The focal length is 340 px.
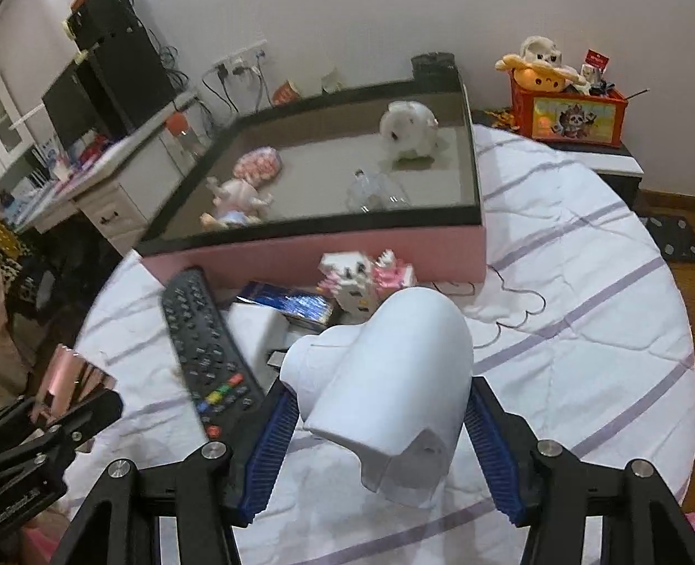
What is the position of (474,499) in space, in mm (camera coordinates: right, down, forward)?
(56, 99, 126)

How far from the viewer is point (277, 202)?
1.056ft

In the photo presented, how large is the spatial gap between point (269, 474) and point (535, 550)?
0.065m

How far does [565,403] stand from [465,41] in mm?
1079

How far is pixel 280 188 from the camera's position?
33.8 cm

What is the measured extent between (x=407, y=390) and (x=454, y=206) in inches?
4.70

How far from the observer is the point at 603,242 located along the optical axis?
188 mm

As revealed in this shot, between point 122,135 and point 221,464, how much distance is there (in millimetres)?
1273

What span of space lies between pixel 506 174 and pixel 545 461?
0.833ft

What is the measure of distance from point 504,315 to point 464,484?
0.321 feet

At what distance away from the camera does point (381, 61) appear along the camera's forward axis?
3.070 feet

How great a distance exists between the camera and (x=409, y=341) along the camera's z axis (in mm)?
86

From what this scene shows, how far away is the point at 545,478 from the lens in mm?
58

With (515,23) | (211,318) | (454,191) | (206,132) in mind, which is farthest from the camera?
(206,132)

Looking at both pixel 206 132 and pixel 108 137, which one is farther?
pixel 206 132

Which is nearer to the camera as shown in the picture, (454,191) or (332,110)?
(454,191)

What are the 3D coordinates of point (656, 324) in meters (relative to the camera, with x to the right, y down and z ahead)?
(0.184, 0.023, 0.141)

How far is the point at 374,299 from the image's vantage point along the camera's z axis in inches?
7.78

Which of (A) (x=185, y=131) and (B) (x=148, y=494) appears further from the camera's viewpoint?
(A) (x=185, y=131)

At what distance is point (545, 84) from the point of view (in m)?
0.645

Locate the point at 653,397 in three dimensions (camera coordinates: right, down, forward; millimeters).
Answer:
(160, 59, 118)

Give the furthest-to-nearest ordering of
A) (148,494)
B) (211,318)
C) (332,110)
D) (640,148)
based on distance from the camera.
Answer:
(640,148) > (332,110) > (211,318) > (148,494)

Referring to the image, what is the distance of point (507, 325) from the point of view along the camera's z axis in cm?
17.7
